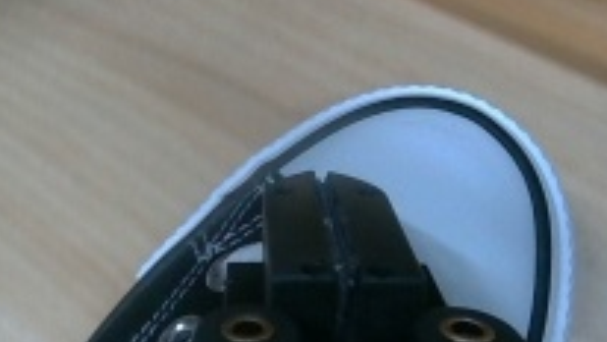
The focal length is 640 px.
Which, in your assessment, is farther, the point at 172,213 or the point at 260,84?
the point at 260,84

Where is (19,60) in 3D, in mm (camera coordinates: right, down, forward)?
(-94, -37, 207)

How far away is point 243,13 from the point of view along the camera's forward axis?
0.22 metres

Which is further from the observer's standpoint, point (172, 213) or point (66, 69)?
point (66, 69)

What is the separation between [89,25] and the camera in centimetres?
21.4

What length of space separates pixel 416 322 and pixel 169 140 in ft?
0.43

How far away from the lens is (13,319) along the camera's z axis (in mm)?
167

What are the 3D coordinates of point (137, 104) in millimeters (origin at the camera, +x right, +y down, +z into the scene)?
(-53, -21, 199)

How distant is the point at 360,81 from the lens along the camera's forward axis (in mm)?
204

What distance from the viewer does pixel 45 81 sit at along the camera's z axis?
20.3 cm

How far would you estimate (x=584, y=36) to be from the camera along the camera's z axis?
0.656 ft

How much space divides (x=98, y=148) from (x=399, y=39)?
4.00 inches

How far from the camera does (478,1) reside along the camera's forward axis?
0.21m

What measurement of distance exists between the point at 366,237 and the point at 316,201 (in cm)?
1.8

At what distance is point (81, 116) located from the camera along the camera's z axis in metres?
0.20

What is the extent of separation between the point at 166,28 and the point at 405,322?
0.16m

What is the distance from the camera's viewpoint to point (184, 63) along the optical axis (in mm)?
207

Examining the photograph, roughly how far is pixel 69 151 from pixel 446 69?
0.12m

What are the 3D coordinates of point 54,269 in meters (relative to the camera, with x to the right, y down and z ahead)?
(-0.070, 0.028, 0.174)
